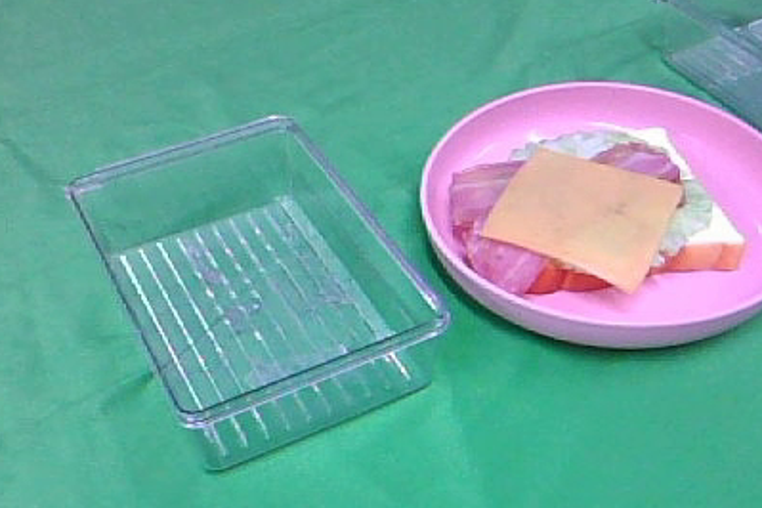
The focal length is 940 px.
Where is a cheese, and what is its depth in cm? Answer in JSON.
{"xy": [585, 212], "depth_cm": 50.6}
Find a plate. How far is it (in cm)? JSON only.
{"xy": [745, 172], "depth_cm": 54.6}
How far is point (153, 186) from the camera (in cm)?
52.9
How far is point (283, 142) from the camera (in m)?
0.544
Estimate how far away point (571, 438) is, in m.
0.447
